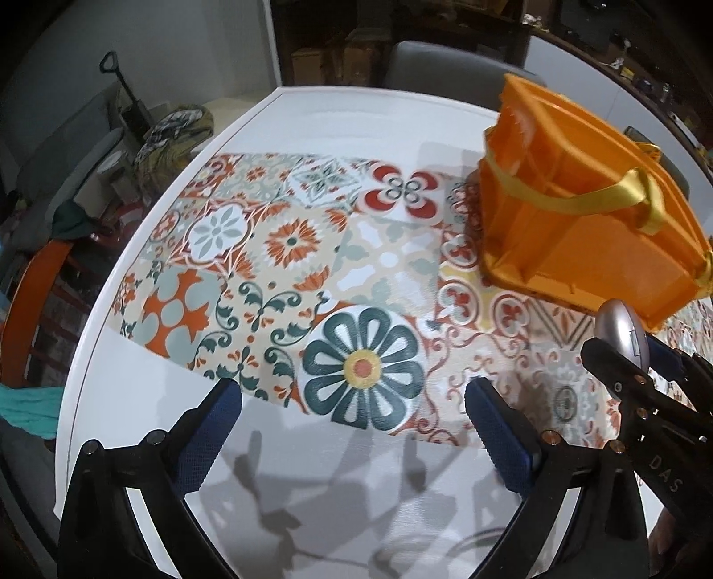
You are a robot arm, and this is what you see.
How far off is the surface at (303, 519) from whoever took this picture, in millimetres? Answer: About 148 millimetres from the camera.
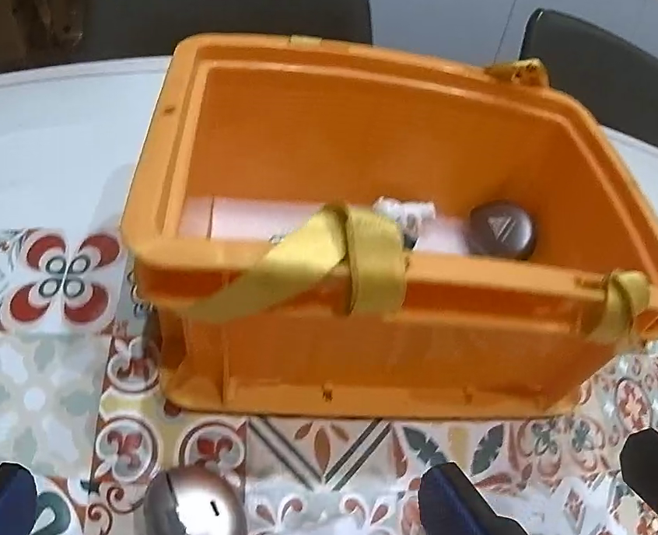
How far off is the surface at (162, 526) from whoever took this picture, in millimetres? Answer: About 203 millimetres from the camera.
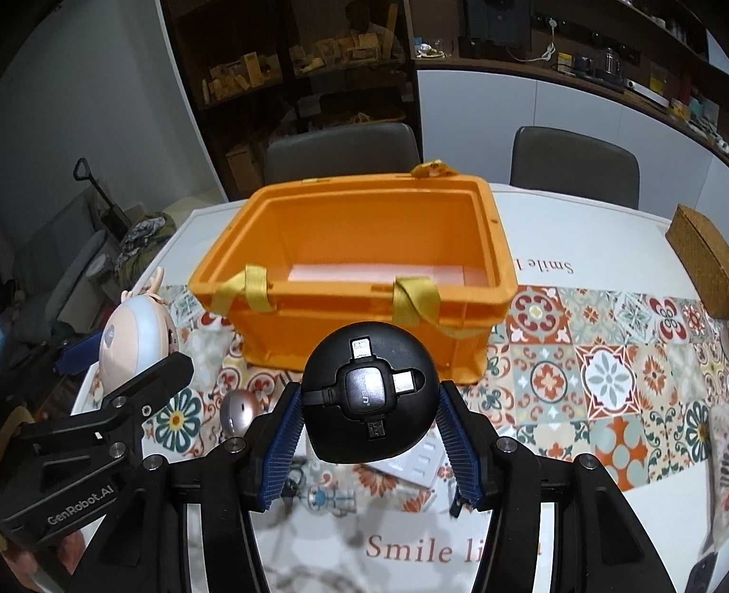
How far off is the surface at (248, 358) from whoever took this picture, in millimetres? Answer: About 345 millimetres from the camera.
